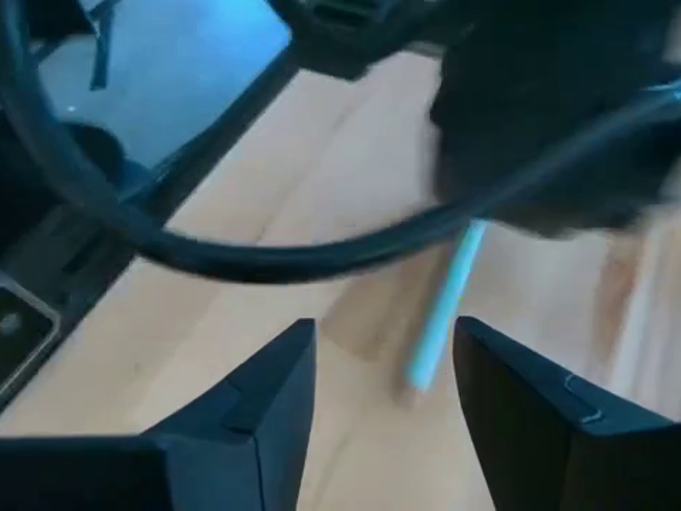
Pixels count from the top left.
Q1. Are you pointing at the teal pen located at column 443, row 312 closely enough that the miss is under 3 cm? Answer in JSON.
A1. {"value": false}

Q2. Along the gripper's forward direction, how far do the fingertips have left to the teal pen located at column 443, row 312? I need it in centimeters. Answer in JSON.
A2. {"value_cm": 9.6}

